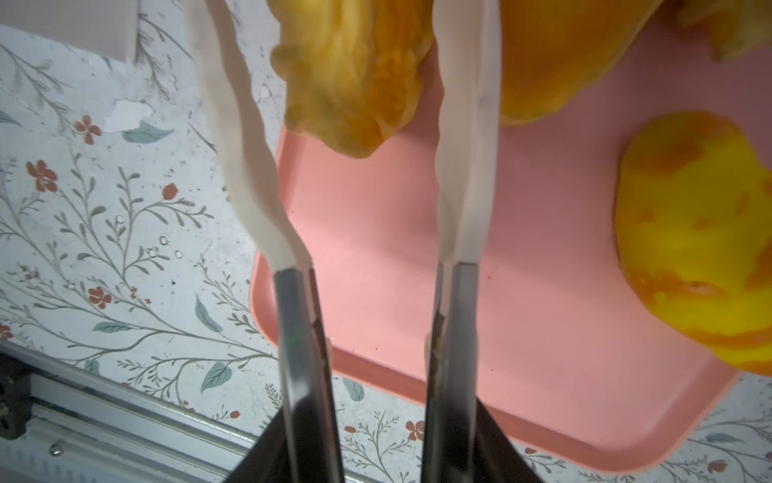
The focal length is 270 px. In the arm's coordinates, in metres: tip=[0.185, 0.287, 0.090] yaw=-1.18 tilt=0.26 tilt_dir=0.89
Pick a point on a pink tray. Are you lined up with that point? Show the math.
Pink tray: at (596, 384)
Where the gripper would land: (395, 295)
Offset right in the picture ≈ 0.124 m
Offset up in the picture ≈ -0.052 m
Picture right, in the arm's axes = (cos(yaw), sin(yaw)) = (cos(-1.18), sin(-1.18)) = (0.381, -0.925)
Picture up, in the arm's axes = (-sin(yaw), cos(yaw)) = (0.925, 0.381)
Move = offset right * picture right + offset up * picture up = 0.124 * (0.381, -0.925) + (-0.052) * (0.925, 0.381) = (-0.001, -0.135) m
Goal = tip + move = (0.185, 0.287) + (-0.001, -0.135) = (0.184, 0.152) m
Length of the move = sqrt((-0.001)^2 + (-0.135)^2) = 0.135 m
Lined up (within 0.02 m)? 0.135 >= 0.02, so no
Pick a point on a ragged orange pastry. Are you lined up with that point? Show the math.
Ragged orange pastry: at (347, 56)
Where the gripper would land: (395, 295)
Offset right in the picture ≈ -0.011 m
Offset up in the picture ≈ 0.102 m
Picture right, in the arm's axes = (cos(yaw), sin(yaw)) = (cos(-1.18), sin(-1.18)) = (0.381, -0.925)
Picture up, in the arm's axes = (-sin(yaw), cos(yaw)) = (0.925, 0.381)
Move = offset right * picture right + offset up * picture up = -0.011 * (0.381, -0.925) + 0.102 * (0.925, 0.381) = (0.090, 0.049) m
Goal = tip + move = (0.185, 0.287) + (0.090, 0.049) = (0.275, 0.336) m
Length of the move = sqrt(0.090^2 + 0.049^2) = 0.102 m
Lined up (within 0.02 m)? 0.102 >= 0.02, so no
